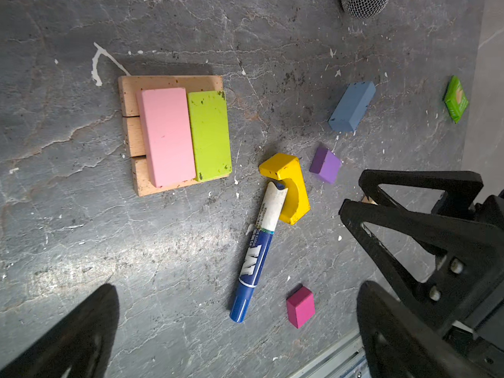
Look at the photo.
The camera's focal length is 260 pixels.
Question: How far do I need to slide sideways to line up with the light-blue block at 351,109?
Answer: 132 millimetres to the right

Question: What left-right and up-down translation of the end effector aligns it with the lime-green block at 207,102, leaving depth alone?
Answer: 20 millimetres to the left / 34 millimetres up

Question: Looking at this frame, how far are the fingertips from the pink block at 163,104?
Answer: 119 millimetres

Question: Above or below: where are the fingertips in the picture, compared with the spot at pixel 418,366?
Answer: above

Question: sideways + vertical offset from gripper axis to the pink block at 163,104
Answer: 47 millimetres to the left / 38 millimetres up

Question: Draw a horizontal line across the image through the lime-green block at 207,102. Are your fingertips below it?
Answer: yes

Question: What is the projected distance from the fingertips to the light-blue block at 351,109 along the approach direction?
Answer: 221 millimetres

